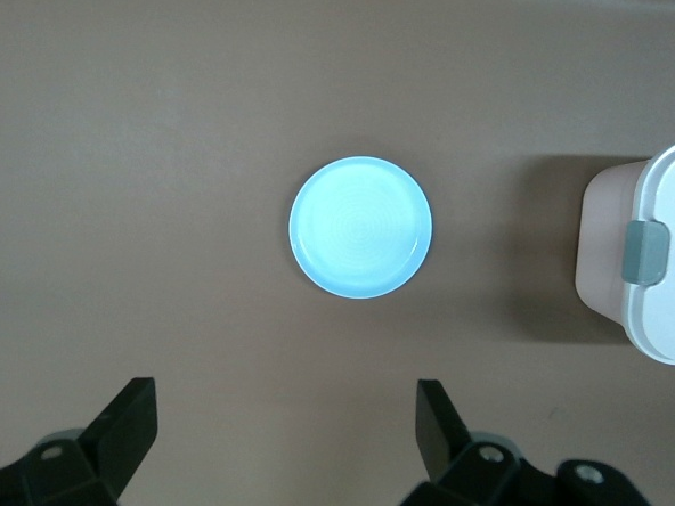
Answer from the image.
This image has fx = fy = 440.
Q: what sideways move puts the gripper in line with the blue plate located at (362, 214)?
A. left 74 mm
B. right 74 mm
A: B.
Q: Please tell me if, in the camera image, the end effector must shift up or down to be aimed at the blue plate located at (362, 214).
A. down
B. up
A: B.
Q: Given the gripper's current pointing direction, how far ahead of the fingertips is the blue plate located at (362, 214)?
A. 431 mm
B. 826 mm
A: A.
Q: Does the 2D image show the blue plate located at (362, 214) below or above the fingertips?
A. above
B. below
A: A.
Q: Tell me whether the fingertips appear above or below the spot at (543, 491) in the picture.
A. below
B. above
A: B.
